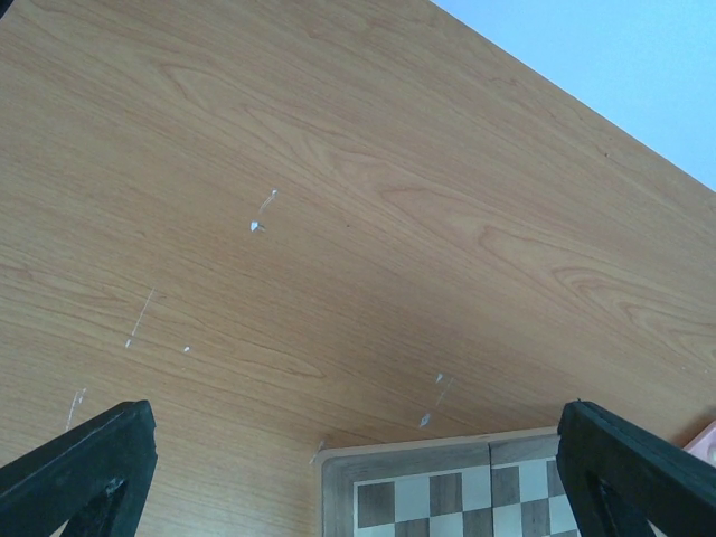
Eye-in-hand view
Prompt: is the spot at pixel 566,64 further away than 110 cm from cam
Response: No.

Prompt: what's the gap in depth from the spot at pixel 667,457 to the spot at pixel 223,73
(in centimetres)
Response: ~28.9 cm.

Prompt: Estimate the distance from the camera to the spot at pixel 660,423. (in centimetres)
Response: ~46.2 cm.

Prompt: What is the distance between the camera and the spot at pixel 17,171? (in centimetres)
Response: ~30.0 cm.

